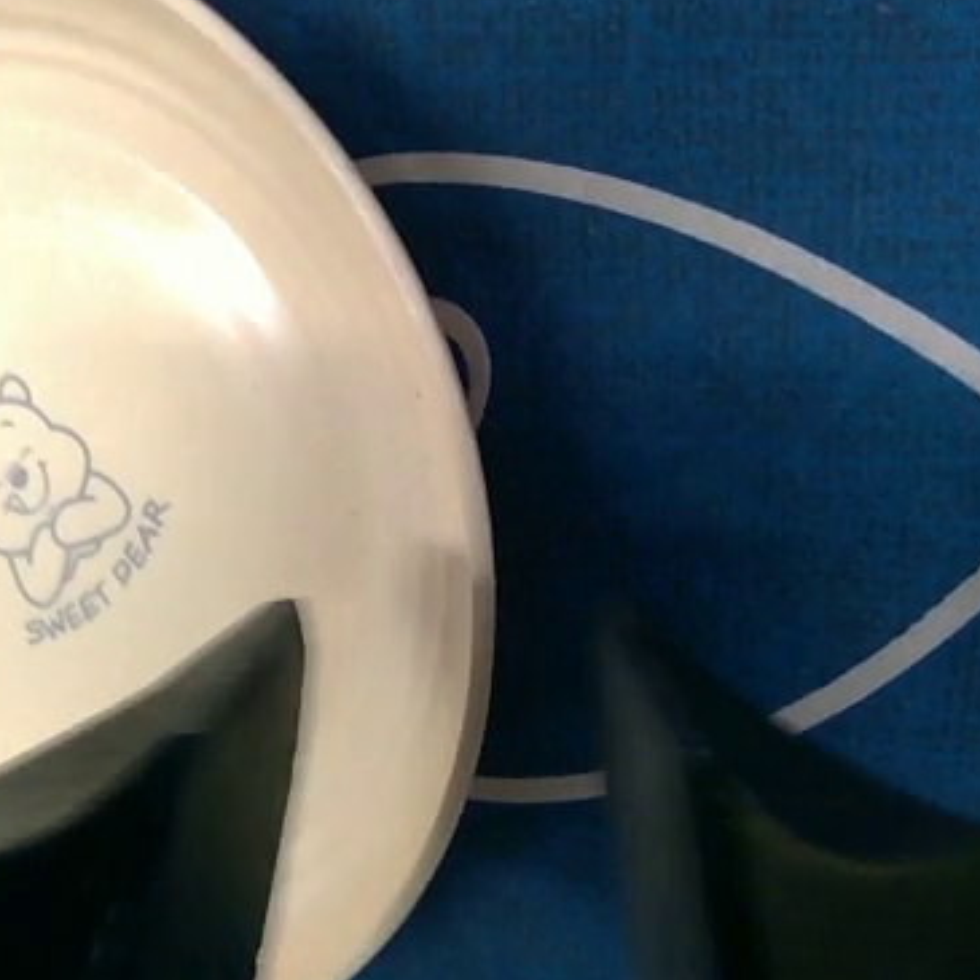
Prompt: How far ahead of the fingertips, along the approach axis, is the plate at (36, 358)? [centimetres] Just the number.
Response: 6.0

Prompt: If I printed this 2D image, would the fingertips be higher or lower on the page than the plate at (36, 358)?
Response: lower

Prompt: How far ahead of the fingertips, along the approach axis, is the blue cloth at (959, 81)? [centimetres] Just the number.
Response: 4.7

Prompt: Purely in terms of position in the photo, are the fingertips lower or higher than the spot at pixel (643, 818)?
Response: higher

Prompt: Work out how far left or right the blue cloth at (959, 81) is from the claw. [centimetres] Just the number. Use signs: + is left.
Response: -6.7

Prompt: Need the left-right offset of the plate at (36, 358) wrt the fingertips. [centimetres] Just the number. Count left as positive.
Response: 7.6

